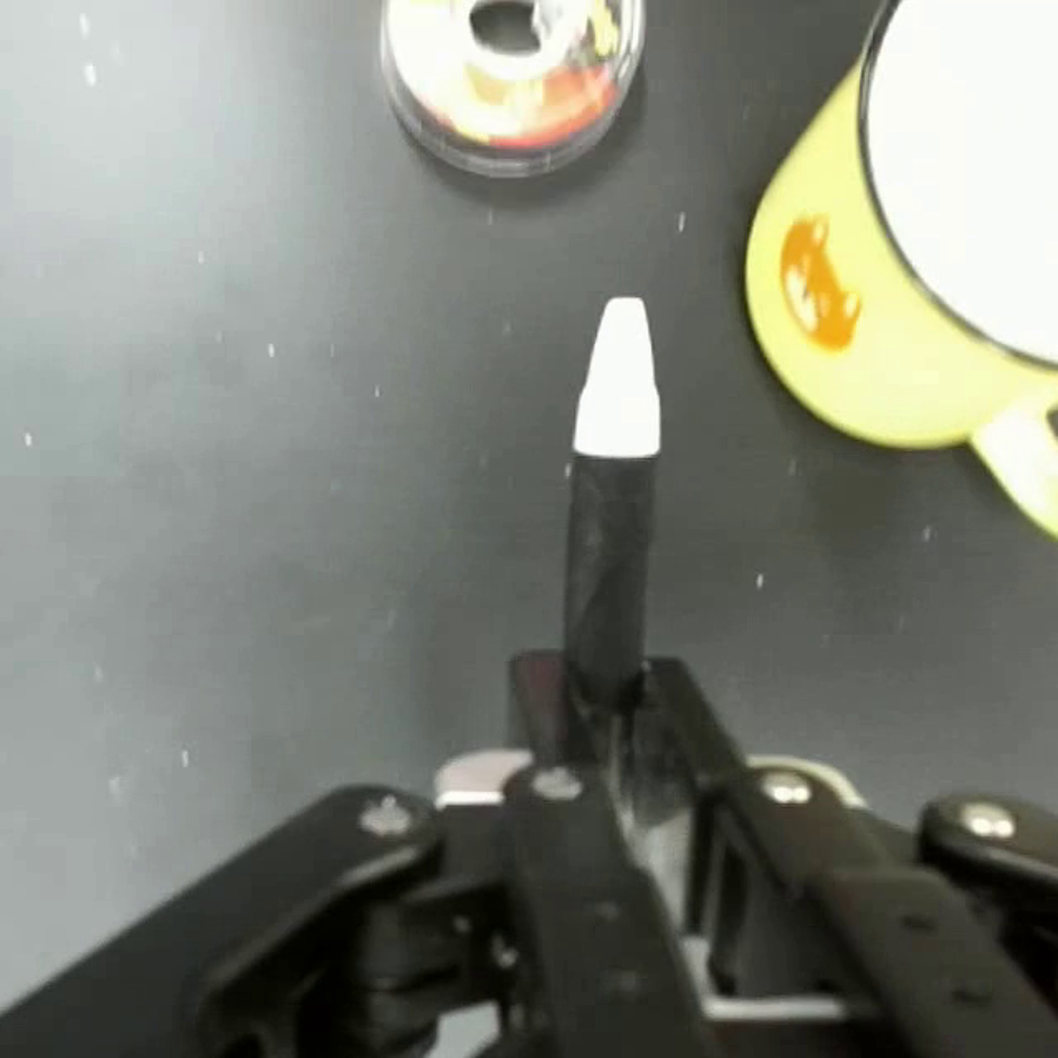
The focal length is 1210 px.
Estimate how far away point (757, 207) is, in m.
0.318
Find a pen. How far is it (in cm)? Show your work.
Position in the image: (612, 546)
Endpoints: (569, 503), (653, 508)
Size in pixels = √((653 - 569)² + (508 - 503)²) = 84 px
Real size ≈ 1.1 cm
Depth = focal length × real size / size in pixels = 1210 × 1.1 / 84 = 15.8 cm
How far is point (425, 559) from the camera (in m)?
0.307
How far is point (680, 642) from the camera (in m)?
0.308
